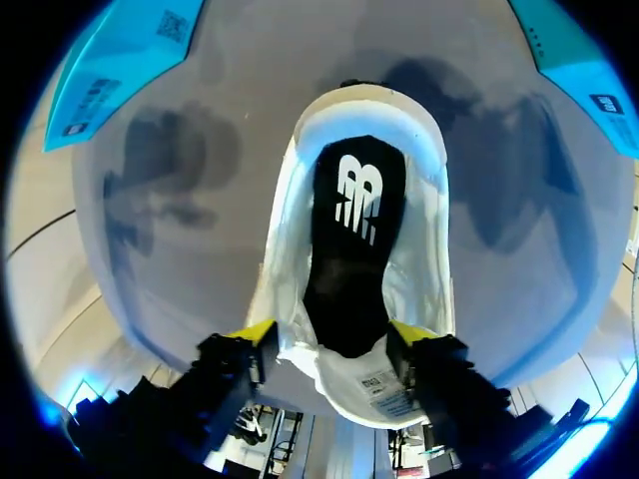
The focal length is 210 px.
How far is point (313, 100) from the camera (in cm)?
14.3
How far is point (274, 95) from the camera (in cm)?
14.2
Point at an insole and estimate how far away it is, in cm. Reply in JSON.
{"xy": [360, 172], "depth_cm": 12.4}
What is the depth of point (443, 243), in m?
0.096
